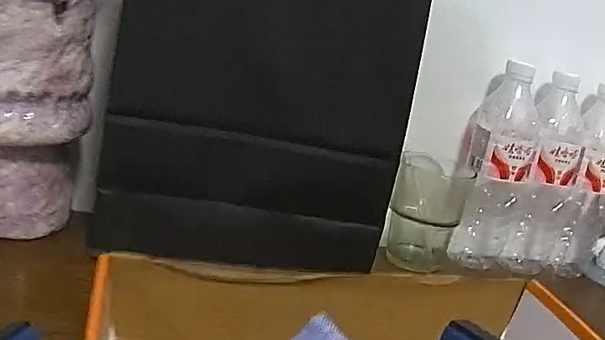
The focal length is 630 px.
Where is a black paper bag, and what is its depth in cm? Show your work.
Position in the image: (269, 40)
Edges: (113, 61), (407, 114)
Apparent span = √((407 - 113)² + (114 - 61)²) = 299 px
Physical span ≈ 25.2 cm
Depth = focal length · physical span / apparent span = 630 · 25.2 / 299 = 53.1 cm
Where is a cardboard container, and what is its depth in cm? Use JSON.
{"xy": [176, 335], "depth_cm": 42.5}
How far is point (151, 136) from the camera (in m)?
0.53
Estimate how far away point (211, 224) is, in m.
0.55
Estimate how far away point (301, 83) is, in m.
0.52
